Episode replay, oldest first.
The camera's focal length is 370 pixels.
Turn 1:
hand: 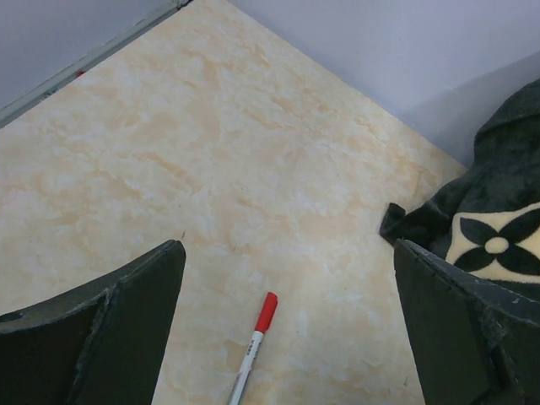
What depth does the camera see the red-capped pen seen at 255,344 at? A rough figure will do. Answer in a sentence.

From the viewpoint of this photo, the red-capped pen seen at 255,344 is 35 centimetres away.

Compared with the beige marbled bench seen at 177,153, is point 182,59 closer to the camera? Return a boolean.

false

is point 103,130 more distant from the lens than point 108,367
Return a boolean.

true

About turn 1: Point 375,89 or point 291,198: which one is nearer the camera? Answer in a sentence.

Out of point 375,89 and point 291,198, closest to the camera is point 291,198.

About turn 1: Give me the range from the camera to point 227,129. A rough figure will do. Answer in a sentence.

Along the camera's viewing axis, point 227,129 is 47 centimetres out.

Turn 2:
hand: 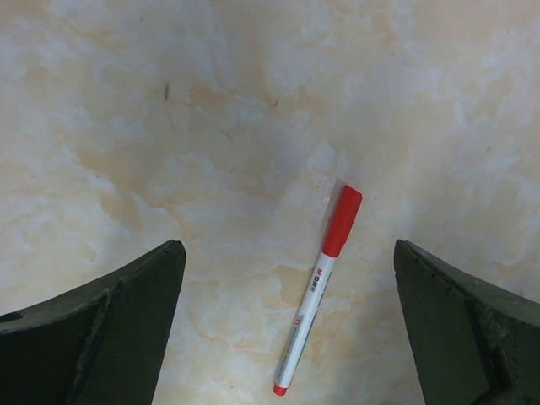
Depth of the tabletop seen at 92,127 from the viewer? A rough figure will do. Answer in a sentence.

Looking through the camera, the tabletop seen at 92,127 is about 19 centimetres away.

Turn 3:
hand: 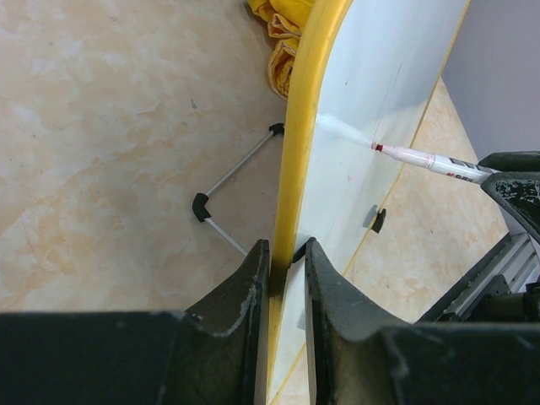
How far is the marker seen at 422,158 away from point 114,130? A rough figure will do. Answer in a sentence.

Between the marker seen at 422,158 and point 114,130, the distance is 23 centimetres.

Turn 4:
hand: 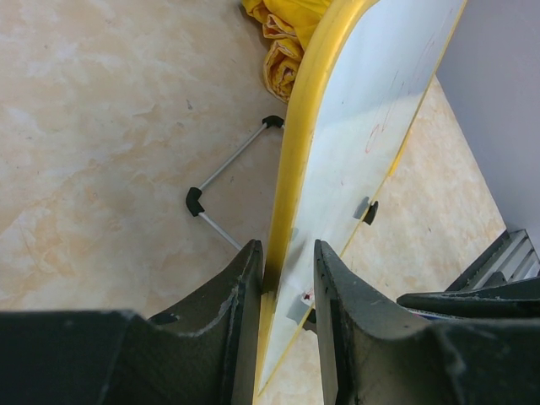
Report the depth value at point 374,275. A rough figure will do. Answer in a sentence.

The distance between the lens and point 374,275 is 43 centimetres.

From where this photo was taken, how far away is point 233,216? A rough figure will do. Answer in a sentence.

From the lens, point 233,216 is about 34 centimetres away.

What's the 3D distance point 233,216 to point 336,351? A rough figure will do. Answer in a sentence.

The distance separating point 233,216 and point 336,351 is roughly 26 centimetres.

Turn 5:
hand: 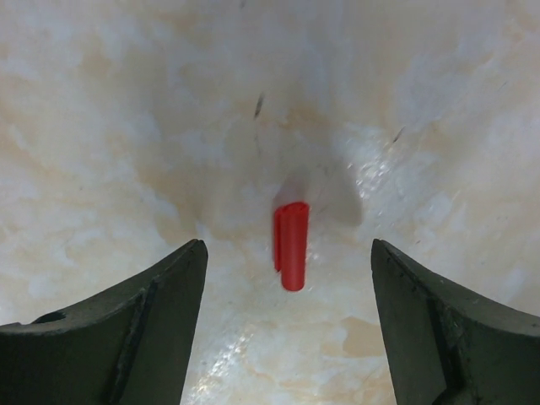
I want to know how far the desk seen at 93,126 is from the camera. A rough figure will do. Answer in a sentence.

The camera sees the desk seen at 93,126 at a depth of 14 centimetres.

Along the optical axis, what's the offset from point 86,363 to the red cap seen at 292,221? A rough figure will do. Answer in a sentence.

Along the optical axis, the red cap seen at 292,221 is offset behind point 86,363 by 9 centimetres.

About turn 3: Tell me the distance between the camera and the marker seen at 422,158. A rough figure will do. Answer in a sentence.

Seen from the camera, the marker seen at 422,158 lies at a depth of 20 centimetres.

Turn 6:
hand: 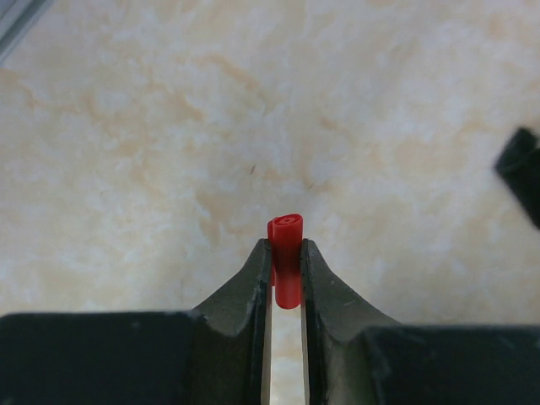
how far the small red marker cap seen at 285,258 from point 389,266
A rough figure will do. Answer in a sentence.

Taking depth into account, the small red marker cap seen at 285,258 and point 389,266 are 24 centimetres apart.

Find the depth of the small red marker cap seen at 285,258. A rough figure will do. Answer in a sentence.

The z-distance from the camera to the small red marker cap seen at 285,258 is 14 centimetres.

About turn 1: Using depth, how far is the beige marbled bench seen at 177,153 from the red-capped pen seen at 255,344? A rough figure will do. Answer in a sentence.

A straight line from the beige marbled bench seen at 177,153 to the red-capped pen seen at 255,344 would be 23 centimetres long.

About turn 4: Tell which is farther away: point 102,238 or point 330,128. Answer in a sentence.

Comparing point 330,128 and point 102,238, the more distant object is point 102,238.

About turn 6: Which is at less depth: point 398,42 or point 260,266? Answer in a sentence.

When point 398,42 and point 260,266 are compared by distance to the camera, the closer is point 260,266.

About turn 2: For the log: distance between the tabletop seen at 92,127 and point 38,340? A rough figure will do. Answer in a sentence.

The tabletop seen at 92,127 and point 38,340 sit about 14 centimetres from each other.

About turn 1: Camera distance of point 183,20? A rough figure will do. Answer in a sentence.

Along the camera's viewing axis, point 183,20 is 54 centimetres out.

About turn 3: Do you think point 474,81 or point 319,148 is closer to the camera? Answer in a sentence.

Of point 474,81 and point 319,148, nearest the camera position is point 319,148.

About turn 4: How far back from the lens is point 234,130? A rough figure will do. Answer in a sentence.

Relative to the camera, point 234,130 sits at a depth of 37 centimetres.

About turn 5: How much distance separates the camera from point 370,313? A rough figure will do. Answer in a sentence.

In camera coordinates, point 370,313 has a depth of 18 centimetres.

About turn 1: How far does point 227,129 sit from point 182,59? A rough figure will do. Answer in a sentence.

From point 182,59 to point 227,129 it is 13 centimetres.

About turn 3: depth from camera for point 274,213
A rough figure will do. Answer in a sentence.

Along the camera's viewing axis, point 274,213 is 37 centimetres out.

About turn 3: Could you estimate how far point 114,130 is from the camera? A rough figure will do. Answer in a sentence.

The distance from the camera to point 114,130 is 30 centimetres.

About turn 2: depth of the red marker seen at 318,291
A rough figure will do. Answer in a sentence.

In camera coordinates, the red marker seen at 318,291 has a depth of 22 centimetres.

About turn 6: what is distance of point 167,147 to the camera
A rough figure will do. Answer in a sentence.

The distance from the camera to point 167,147 is 32 centimetres.

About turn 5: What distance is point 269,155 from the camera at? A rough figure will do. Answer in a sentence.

The picture puts point 269,155 at a depth of 15 centimetres.

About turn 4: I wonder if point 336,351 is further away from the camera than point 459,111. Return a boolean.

false

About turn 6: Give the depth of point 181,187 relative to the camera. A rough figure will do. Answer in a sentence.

The distance between the lens and point 181,187 is 32 centimetres.

